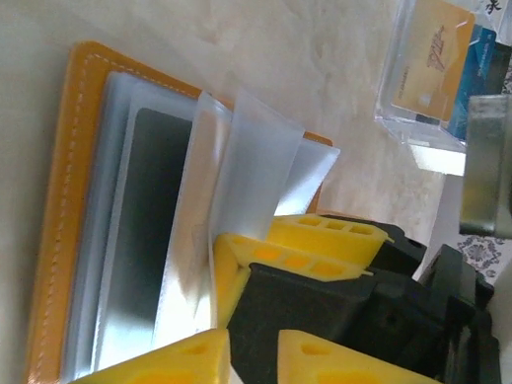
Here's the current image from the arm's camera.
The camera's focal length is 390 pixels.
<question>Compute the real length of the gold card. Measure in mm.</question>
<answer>85 millimetres</answer>
